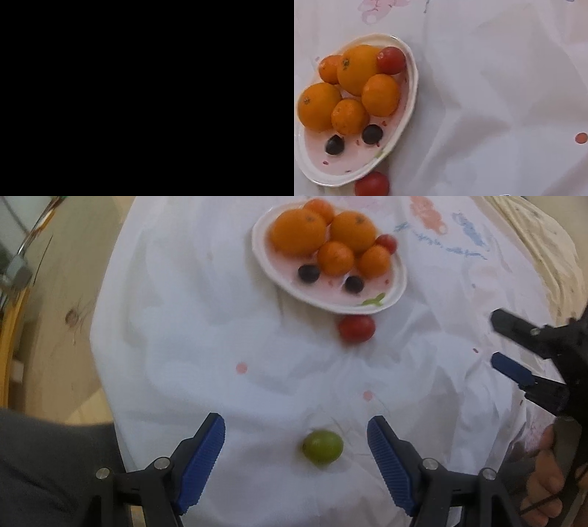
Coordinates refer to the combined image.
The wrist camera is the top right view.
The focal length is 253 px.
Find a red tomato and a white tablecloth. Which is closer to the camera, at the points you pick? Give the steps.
Red tomato: pixel (391, 59), depth ≈ 25.4 cm
White tablecloth: pixel (556, 88), depth ≈ 17.5 cm
Depths: 17.5 < 25.4
Closer: white tablecloth
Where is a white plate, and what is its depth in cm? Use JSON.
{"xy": [409, 104], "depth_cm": 23.9}
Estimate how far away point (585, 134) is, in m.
0.15
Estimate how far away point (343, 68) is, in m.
0.27
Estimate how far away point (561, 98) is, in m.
0.17
